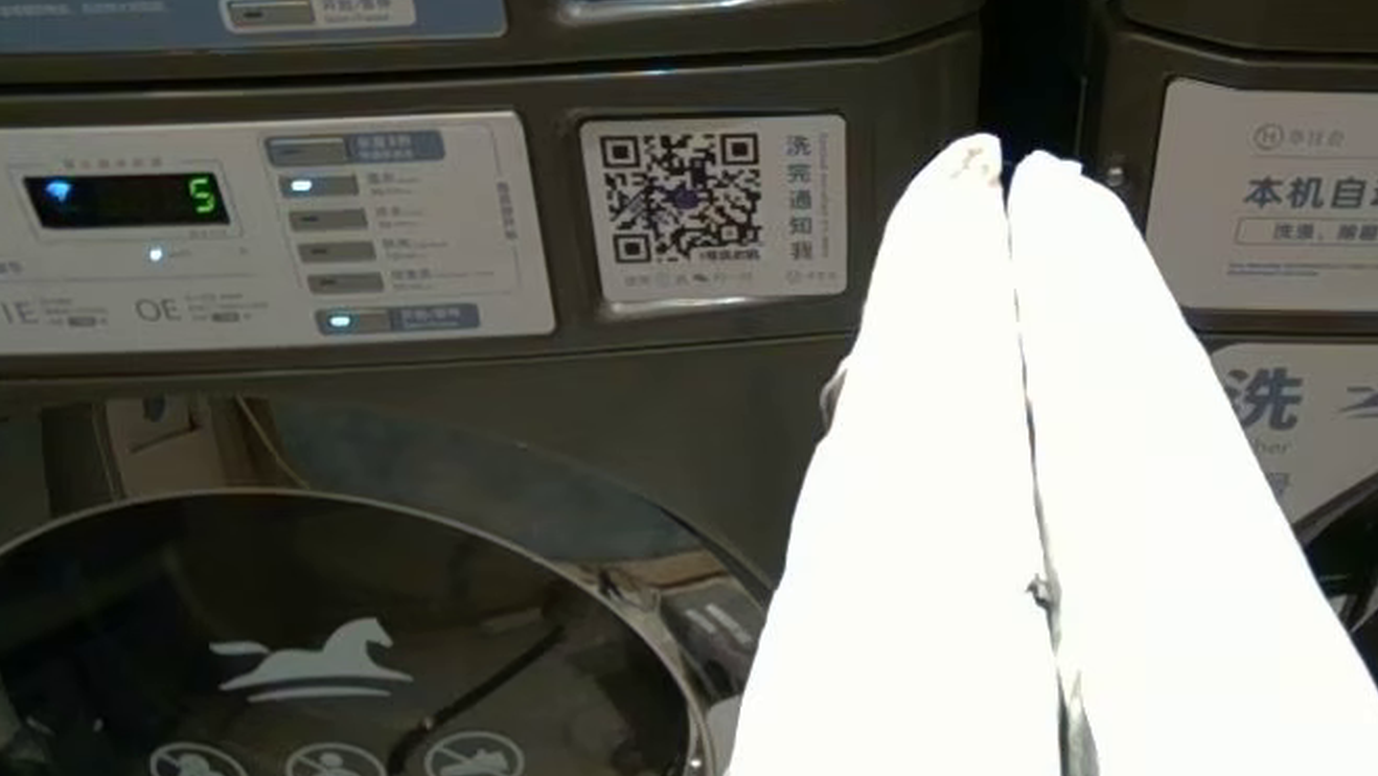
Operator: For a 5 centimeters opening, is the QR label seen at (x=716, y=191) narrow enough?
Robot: no
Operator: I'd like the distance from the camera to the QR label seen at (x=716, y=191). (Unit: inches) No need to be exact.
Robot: approximately 21 inches
